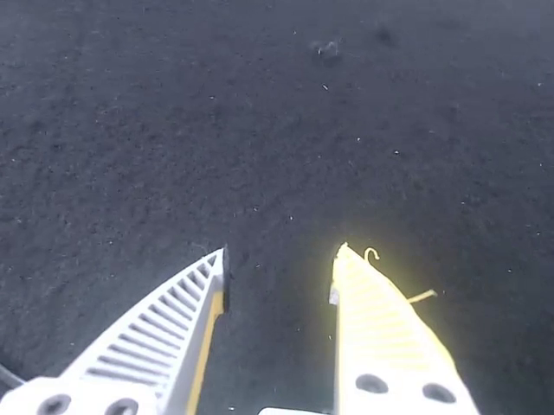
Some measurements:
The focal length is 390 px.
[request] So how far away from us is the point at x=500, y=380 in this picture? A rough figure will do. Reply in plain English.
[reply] Seen from the camera, the point at x=500, y=380 lies at a depth of 169 millimetres.
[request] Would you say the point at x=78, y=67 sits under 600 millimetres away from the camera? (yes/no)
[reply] yes
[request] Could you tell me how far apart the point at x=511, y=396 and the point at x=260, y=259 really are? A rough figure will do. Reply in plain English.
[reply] A straight line from the point at x=511, y=396 to the point at x=260, y=259 would be 122 millimetres long.
